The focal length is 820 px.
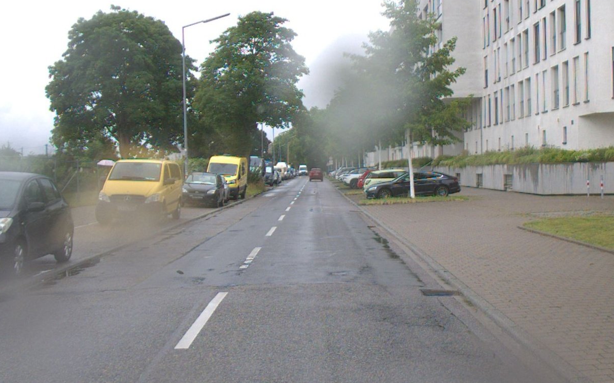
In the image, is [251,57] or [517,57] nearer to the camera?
[517,57]

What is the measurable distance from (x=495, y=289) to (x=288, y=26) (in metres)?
57.2

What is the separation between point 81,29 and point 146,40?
5.74 meters

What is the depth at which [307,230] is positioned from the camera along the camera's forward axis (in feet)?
63.3

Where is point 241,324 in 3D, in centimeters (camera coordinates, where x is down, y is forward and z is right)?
(120, 782, -62)

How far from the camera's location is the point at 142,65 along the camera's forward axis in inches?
2894

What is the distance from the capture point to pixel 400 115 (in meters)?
36.8

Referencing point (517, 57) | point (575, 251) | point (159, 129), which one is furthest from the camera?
point (159, 129)

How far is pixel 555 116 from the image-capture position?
44.6 meters

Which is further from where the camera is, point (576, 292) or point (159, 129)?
point (159, 129)

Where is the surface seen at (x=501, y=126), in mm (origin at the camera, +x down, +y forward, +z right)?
(-4404, 57746, 13855)

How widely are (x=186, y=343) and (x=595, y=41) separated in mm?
35531

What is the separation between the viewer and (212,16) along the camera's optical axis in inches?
1598

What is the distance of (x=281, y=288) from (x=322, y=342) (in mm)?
3112

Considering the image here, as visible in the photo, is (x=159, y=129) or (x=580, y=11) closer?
(x=580, y=11)

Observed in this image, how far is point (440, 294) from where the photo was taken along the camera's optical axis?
987 cm

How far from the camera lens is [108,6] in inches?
2976

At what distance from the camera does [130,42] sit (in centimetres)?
7128

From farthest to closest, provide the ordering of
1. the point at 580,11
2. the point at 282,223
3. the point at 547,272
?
the point at 580,11 > the point at 282,223 > the point at 547,272

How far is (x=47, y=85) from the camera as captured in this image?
7666cm

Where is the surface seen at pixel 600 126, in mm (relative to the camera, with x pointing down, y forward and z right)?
(-3084, 40291, 14650)

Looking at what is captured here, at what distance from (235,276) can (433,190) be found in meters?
27.7

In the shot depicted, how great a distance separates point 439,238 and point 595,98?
82.5 feet
